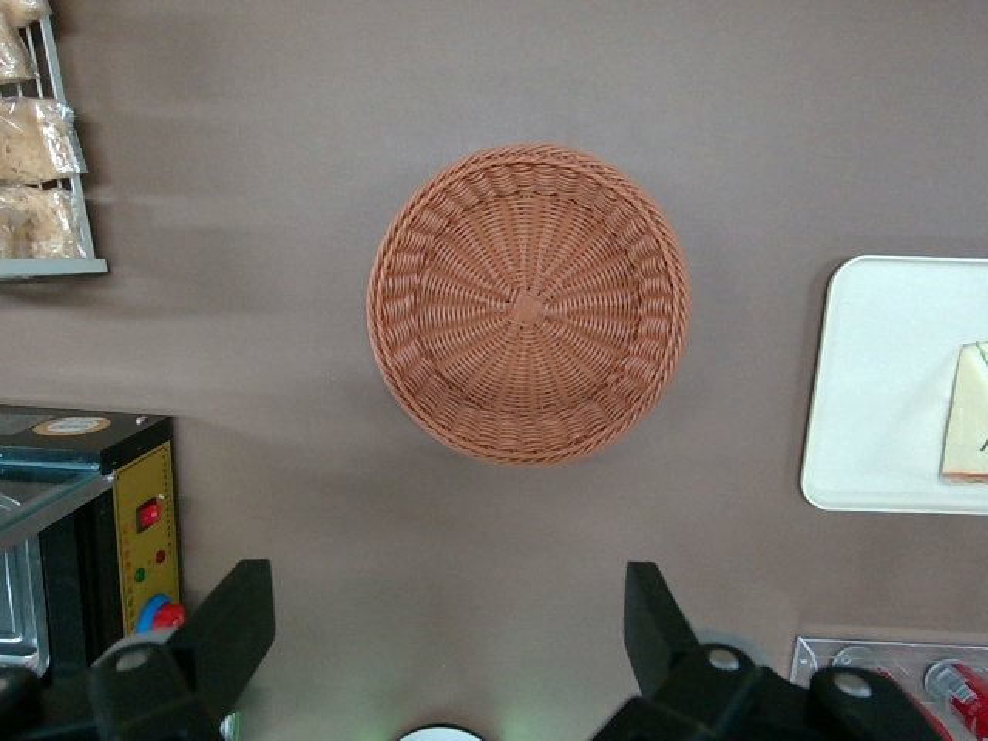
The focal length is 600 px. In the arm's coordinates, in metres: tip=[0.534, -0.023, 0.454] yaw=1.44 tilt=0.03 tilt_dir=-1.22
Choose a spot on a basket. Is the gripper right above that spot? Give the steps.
Basket: pixel (528, 304)
Going straight down, the gripper lands at: (494, 352)
Gap right in the picture ≈ 0.034 m
Gap up in the picture ≈ 0.047 m
Picture right, in the arm's axes = (cos(yaw), sin(yaw)) = (cos(1.44), sin(1.44)) = (0.130, 0.991)
Picture up, in the arm's axes = (-sin(yaw), cos(yaw)) = (-0.991, 0.130)
Move = gap right × picture right + gap up × picture up = 0.034 × (0.130, 0.991) + 0.047 × (-0.991, 0.130) = (-0.042, 0.040) m
New position = tip + move = (0.534, -0.023) + (-0.042, 0.040) = (0.492, 0.017) m
Distance to move = √((-0.042)² + 0.040²) = 0.058 m
Lined up (within 0.02 m)? 0.058 ≥ 0.02, so no
